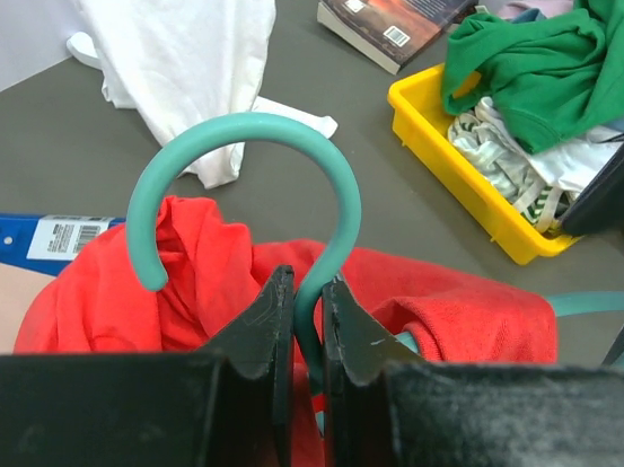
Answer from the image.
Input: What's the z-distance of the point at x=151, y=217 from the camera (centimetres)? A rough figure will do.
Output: 10 centimetres
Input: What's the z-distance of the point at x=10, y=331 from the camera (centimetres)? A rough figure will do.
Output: 36 centimetres
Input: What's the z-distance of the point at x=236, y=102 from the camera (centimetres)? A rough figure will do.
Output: 38 centimetres
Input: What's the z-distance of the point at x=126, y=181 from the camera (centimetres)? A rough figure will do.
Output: 48 centimetres
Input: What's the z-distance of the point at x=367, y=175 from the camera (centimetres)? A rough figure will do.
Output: 50 centimetres
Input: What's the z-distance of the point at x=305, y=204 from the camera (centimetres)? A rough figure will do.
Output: 48 centimetres
